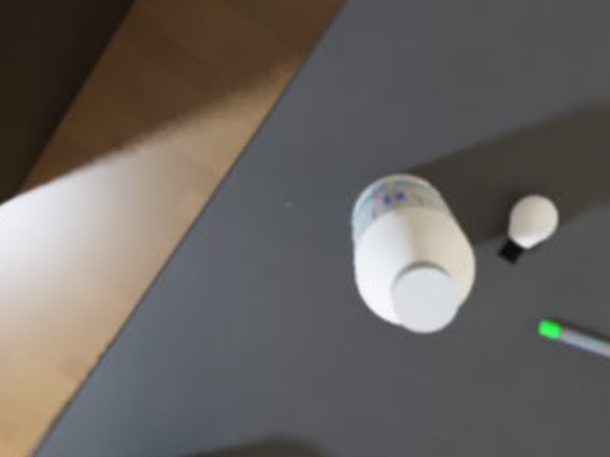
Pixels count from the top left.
What's the z-distance of the bulb at 528,226 from the camera?
(1) 50.5 centimeters (2) 84.7 centimeters
Answer: (1)
How far does point 326,437 lie from the point of view of this shot?
(1) 7.3 centimeters (2) 28.8 centimeters (3) 57.0 centimeters (4) 14.5 centimeters
Answer: (3)
Distance from the bottle at 410,254 to the bulb at 528,226?
(1) 23.2 centimeters (2) 4.9 centimeters (3) 13.9 centimeters (4) 8.3 centimeters
Answer: (3)
Find the real distance, not the image one, between point 192,393 and point 412,129.
(1) 8.0 centimeters (2) 13.5 centimeters (3) 22.9 centimeters
Answer: (3)
What is the depth value of the bottle at 410,254?
(1) 39.5 centimeters (2) 67.0 centimeters (3) 13.8 centimeters (4) 23.3 centimeters
Answer: (1)
how far apart point 326,437 and point 287,66
(1) 216.5 centimeters (2) 383.7 centimeters (3) 122.2 centimeters (4) 69.0 centimeters
Answer: (4)
farther from camera: point 309,380 or point 85,309?
(1) point 309,380 (2) point 85,309
Answer: (2)
